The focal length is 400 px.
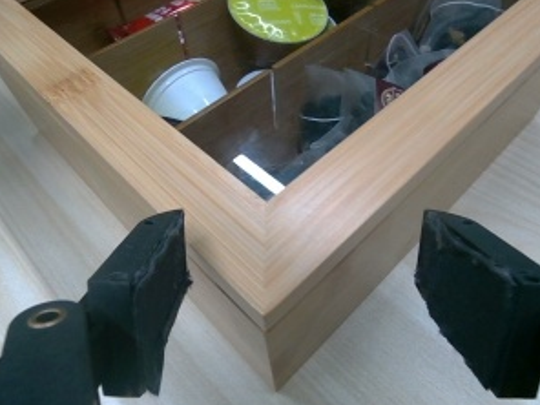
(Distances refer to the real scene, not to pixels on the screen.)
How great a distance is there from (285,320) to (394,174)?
52mm

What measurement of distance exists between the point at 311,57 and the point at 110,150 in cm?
10.1

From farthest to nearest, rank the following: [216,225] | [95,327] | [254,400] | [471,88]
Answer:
[254,400] > [471,88] > [216,225] > [95,327]

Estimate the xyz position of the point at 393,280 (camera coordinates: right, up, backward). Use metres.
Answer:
(0.059, -0.037, -0.189)

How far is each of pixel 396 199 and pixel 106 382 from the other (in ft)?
0.29

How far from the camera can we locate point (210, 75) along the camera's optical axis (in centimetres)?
20.9

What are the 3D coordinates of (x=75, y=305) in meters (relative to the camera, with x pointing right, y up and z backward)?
(-0.032, -0.017, -0.065)

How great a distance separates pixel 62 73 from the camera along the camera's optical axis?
0.15 m

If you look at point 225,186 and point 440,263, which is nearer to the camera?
point 440,263

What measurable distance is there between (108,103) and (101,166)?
0.02 m

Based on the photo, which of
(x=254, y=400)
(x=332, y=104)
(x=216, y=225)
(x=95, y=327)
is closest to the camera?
(x=95, y=327)

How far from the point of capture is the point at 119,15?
0.25 metres

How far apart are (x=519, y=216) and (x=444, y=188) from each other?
7.2 centimetres

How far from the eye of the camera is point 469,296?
0.253 ft

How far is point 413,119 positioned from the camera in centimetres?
12.9

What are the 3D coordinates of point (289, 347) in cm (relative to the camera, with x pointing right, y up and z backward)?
(0.6, -4.7, -12.9)

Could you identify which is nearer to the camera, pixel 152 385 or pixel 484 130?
pixel 152 385

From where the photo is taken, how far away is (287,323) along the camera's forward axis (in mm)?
111

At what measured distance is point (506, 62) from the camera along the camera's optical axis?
0.15 metres

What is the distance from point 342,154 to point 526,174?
16.0 centimetres

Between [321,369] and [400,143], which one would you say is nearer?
[400,143]

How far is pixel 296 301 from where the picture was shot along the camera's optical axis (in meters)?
0.10

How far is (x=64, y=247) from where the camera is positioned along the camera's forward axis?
20.9cm
